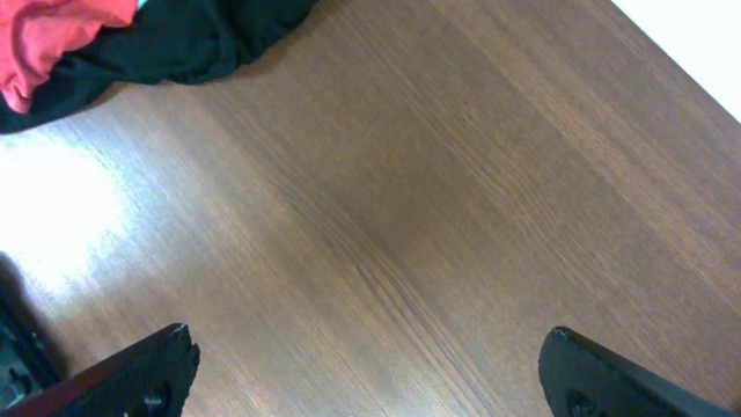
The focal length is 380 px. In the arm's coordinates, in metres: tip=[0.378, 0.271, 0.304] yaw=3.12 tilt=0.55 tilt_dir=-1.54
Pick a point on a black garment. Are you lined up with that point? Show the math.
Black garment: at (191, 38)
Going straight down, the gripper lands at: (378, 276)
Error right in the picture ≈ -0.210 m
Error up in the picture ≈ 0.263 m
Picture right, in the arm's axes = (cos(yaw), sin(yaw)) = (cos(3.12), sin(3.12)) = (-1.000, 0.022)
Picture up, in the arm's axes = (-sin(yaw), cos(yaw)) = (-0.022, -1.000)
Move = error right · picture right + error up · picture up = -0.210 · (-1.000, 0.022) + 0.263 · (-0.022, -1.000) = (0.204, -0.268) m
New position = tip + move = (0.378, 0.271) + (0.204, -0.268) = (0.582, 0.003) m
Distance to move = √(0.204² + (-0.268)²) = 0.337 m
Lined up (within 0.02 m)? 0.337 ≥ 0.02, so no
